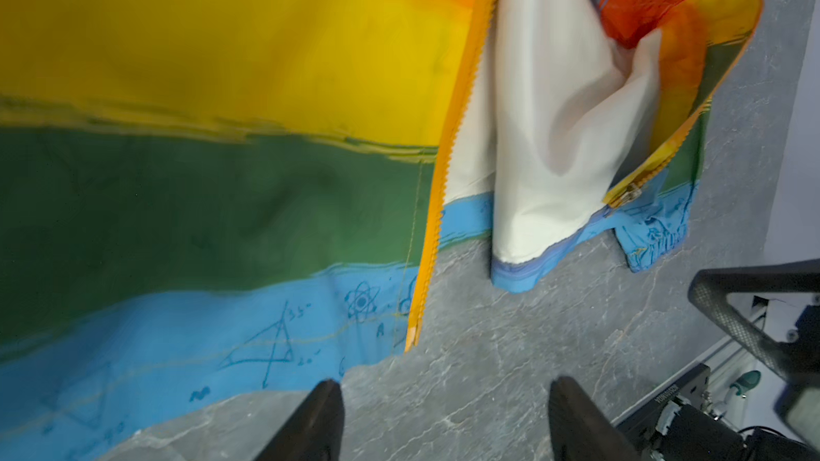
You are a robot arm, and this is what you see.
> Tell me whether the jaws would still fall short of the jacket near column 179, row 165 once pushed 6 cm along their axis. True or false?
False
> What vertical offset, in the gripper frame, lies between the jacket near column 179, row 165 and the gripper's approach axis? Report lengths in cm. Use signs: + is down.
-4.7
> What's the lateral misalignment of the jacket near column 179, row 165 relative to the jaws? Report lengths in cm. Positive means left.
8.2
